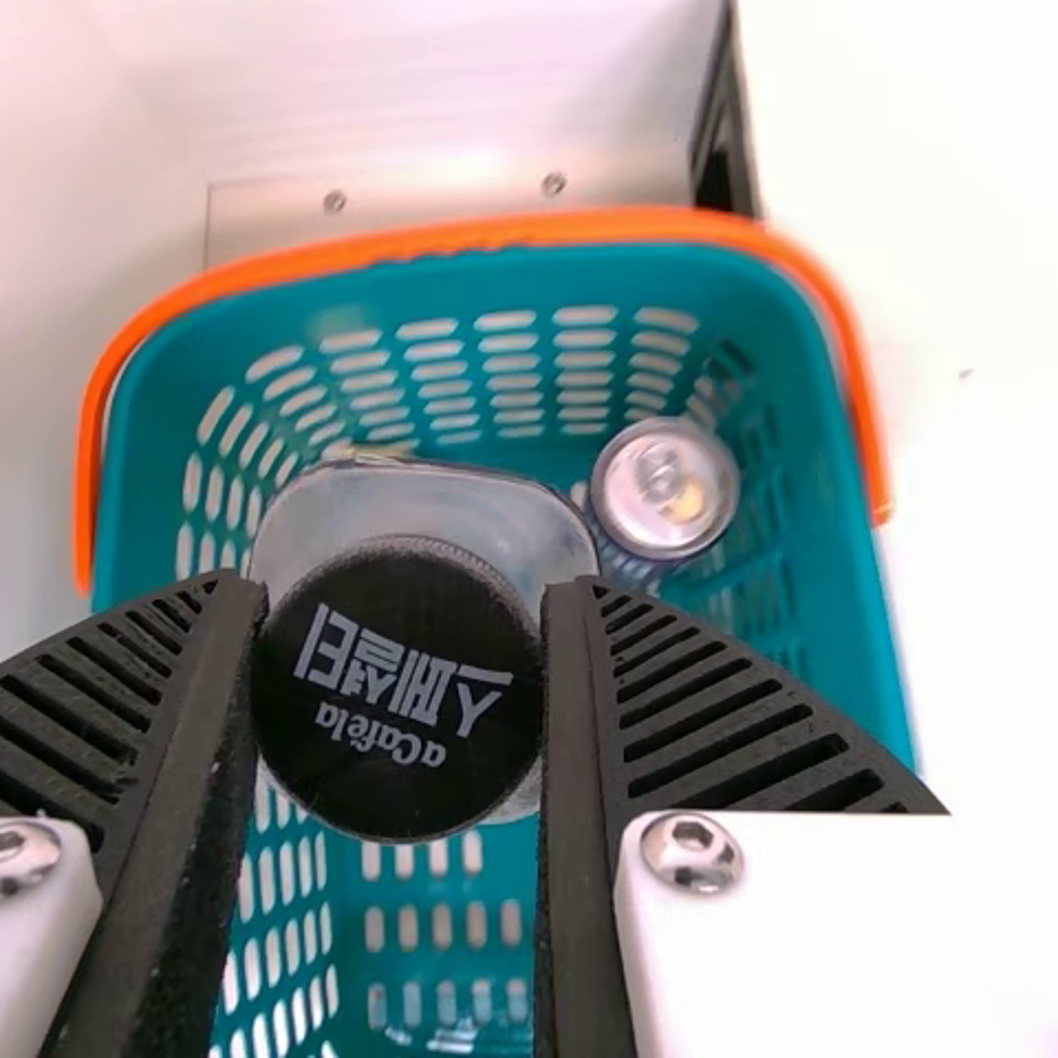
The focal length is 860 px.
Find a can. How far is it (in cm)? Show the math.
Position in the image: (664, 490)
Edge pixels: (613, 438), (698, 554)
Apparent size = √((698 − 613)² + (554 − 438)²) = 144 px
Physical size ≈ 5.4 cm
Distance = focal length × physical size ÷ apparent size = 860 × 5.4 ÷ 144 = 32.2 cm
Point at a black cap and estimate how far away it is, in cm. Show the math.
Position in the image: (400, 660)
Edge pixels: (397, 536), (397, 840)
Apparent size = 840 − 536 = 304 px
Physical size ≈ 4.0 cm
Distance = focal length × physical size ÷ apparent size = 860 × 4.0 ÷ 304 = 11.3 cm
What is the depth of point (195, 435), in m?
0.352
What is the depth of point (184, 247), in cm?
52.5
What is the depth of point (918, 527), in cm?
32.9
